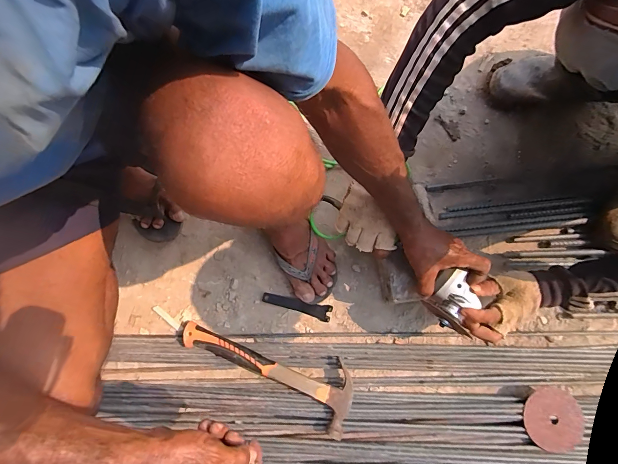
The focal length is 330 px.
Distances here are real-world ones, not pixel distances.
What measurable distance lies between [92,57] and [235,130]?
76 mm

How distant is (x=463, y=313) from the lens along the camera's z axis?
0.511m

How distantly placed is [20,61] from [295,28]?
0.144 m

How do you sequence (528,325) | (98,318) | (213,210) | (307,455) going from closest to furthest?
(213,210), (98,318), (307,455), (528,325)

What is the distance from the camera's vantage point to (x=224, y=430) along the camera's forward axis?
1.277 ft

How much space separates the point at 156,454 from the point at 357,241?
38.2 cm

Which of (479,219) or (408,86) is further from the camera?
(479,219)

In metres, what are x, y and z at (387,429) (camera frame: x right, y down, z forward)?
(0.140, 0.355, 0.599)

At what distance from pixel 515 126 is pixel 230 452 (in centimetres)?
82.0

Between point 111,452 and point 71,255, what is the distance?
0.762ft

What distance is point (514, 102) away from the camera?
2.423ft

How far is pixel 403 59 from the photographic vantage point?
44.2 cm

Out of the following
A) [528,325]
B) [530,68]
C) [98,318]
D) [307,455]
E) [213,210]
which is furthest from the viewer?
[530,68]

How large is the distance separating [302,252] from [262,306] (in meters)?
0.140

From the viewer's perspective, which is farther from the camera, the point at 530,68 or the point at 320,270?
the point at 530,68

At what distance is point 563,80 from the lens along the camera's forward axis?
68.7 cm

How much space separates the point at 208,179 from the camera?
0.679 feet

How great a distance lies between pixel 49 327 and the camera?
37.9 centimetres

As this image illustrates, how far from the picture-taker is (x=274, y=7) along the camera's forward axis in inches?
7.58

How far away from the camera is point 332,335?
651 mm

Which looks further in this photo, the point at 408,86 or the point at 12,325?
the point at 408,86

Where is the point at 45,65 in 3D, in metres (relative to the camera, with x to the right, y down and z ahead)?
(-0.115, -0.073, 0.146)

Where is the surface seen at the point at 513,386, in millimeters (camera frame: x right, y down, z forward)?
(387, 292, 631)
